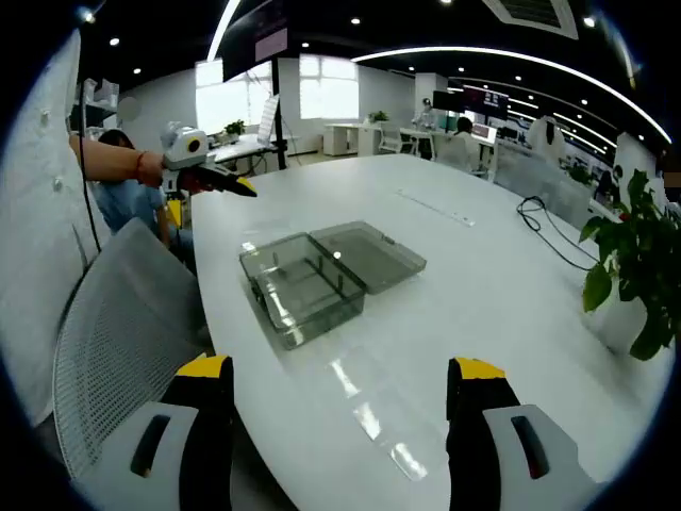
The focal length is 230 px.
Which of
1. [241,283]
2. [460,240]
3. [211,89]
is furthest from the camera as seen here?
[211,89]

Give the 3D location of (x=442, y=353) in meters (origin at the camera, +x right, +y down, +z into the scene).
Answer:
(0.119, 0.110, 0.231)

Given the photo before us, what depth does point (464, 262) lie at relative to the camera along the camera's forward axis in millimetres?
373

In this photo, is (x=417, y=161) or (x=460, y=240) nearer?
(x=460, y=240)

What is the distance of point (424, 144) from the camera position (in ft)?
11.326

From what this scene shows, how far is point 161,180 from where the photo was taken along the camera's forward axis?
0.922ft

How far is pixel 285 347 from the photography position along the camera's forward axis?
23.5cm

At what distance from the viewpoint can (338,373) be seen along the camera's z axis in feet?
0.715

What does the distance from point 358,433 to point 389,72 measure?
22.949ft

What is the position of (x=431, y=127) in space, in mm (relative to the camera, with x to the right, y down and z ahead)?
(1597, -2367, 3262)

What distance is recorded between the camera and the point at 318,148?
189.48 inches

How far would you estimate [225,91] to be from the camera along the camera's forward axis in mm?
3142

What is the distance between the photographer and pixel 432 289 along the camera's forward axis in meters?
0.320

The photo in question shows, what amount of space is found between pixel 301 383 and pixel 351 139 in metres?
5.102

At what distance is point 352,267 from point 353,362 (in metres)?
0.136

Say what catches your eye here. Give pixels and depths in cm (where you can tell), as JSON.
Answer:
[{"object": "mesh chair", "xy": [128, 330]}, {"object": "box", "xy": [302, 282], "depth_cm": 33.1}]

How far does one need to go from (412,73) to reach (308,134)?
3.708 metres

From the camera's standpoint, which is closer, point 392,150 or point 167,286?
point 167,286
